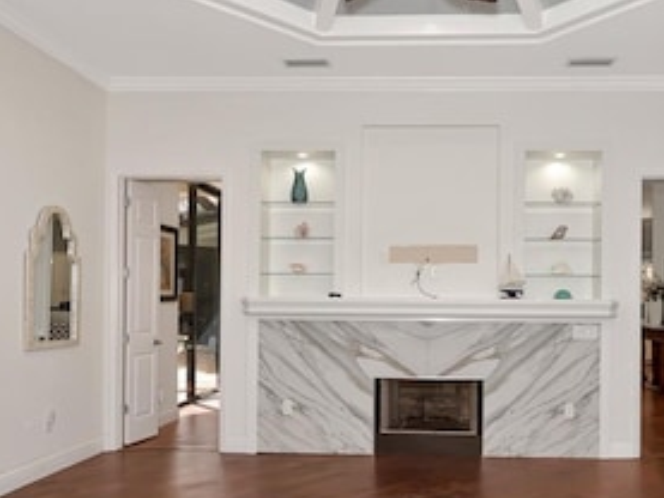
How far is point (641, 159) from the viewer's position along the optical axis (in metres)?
5.03

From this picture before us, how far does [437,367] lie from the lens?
201 inches

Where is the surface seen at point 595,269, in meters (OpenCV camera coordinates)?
(2.28, 0.18, 5.16)

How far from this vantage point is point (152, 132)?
5726mm

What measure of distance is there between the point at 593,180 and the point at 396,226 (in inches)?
69.5

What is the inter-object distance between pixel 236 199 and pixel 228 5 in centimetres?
169

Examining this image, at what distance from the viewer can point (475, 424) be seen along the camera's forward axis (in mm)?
5095

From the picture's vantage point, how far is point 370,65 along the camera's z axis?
16.9ft

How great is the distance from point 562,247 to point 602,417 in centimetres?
150

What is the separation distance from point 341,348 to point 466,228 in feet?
4.83

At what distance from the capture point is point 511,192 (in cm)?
523

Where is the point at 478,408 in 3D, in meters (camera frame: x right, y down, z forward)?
(1.26, 1.36, 5.11)

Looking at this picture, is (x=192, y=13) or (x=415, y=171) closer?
(x=192, y=13)

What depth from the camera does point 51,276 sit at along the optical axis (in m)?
4.96

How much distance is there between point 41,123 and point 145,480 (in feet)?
8.71

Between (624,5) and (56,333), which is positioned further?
(56,333)

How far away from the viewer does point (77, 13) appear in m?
4.56

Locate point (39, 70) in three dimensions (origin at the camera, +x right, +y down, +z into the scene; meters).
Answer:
(-2.01, -1.23, 4.95)

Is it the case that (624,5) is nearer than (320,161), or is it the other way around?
(624,5)

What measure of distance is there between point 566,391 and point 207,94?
3.93 meters

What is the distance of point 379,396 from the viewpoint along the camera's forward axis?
5.29m
